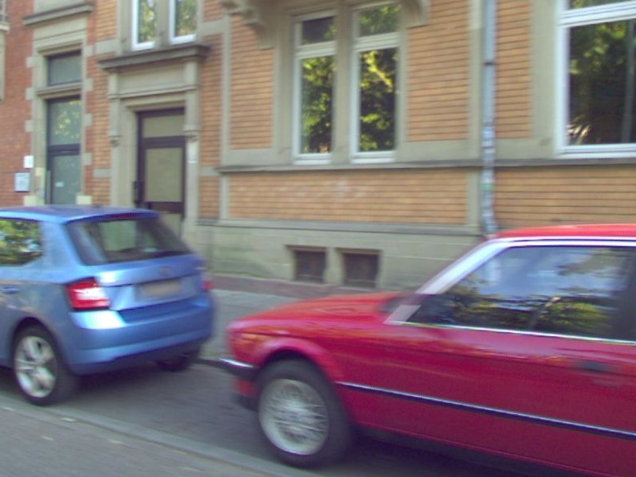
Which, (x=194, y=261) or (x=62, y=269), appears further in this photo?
(x=194, y=261)

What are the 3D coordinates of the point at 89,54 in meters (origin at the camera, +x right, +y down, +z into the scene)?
(-4.00, -3.14, 13.55)

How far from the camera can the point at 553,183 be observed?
929 centimetres

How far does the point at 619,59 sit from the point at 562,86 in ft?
16.1

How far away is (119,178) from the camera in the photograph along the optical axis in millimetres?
13175

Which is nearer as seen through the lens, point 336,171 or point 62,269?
point 62,269

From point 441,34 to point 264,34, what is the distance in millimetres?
2638

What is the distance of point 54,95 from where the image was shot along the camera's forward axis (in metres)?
14.2

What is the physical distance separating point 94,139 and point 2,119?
9.57 ft

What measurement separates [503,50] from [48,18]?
8.54 m

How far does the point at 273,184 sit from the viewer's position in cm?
1127

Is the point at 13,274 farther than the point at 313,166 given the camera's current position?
No

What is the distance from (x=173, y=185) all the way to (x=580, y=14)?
6510 mm

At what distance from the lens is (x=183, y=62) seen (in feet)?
40.0

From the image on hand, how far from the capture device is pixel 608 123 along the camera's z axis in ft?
40.5

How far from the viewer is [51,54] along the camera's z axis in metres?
14.3

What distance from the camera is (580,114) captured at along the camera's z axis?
10251 mm

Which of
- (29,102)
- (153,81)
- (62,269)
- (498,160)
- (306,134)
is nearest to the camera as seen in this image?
(62,269)

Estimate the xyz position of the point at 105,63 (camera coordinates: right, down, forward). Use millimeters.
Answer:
(-3562, -2848, 12982)

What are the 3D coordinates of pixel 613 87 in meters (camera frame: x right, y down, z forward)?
(4.26, -2.17, 12.31)

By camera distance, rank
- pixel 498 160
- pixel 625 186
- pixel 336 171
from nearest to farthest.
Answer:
pixel 625 186
pixel 498 160
pixel 336 171

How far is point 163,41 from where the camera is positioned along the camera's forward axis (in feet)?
41.6

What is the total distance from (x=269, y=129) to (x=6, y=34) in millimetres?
7028
